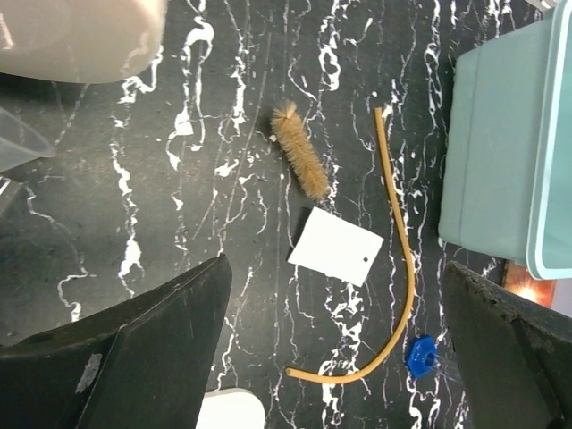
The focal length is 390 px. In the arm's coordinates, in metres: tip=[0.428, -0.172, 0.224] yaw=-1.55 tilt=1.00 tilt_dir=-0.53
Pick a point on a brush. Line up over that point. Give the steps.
Brush: at (299, 163)
Spot straight below the gripper: (174, 225)
Error right in the image ≈ 0.106 m
Error up in the image ≈ 0.052 m
Image right, in the arm's axes = (cos(yaw), sin(yaw)) = (cos(-1.55), sin(-1.55)) = (0.021, -1.000)
Image up, in the arm's axes = (-sin(yaw), cos(yaw)) = (1.000, 0.021)
Move = error right · image right + error up · image up = 0.106 · (0.021, -1.000) + 0.052 · (1.000, 0.021) = (0.054, -0.105) m
Goal = tip + move = (0.428, -0.172) + (0.054, -0.105) = (0.482, -0.277) m
Distance to move = √(0.054² + (-0.105)²) = 0.118 m
Lined up before the move (within 0.02 m)? 0.118 ≥ 0.02, so no
